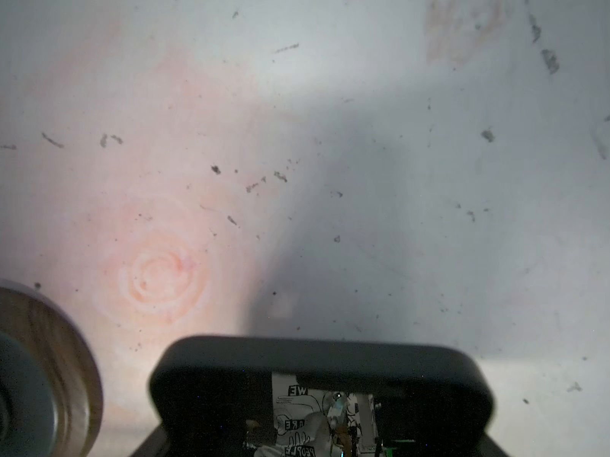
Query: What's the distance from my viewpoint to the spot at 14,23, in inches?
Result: approx. 4.2 in
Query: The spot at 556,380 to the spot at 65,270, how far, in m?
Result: approx. 0.218 m
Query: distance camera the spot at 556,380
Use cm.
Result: approx. 10.6 cm
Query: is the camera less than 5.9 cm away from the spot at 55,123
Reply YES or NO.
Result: NO
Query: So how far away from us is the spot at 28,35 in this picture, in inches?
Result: approx. 4.2 in
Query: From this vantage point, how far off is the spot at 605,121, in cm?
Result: approx. 9.8 cm
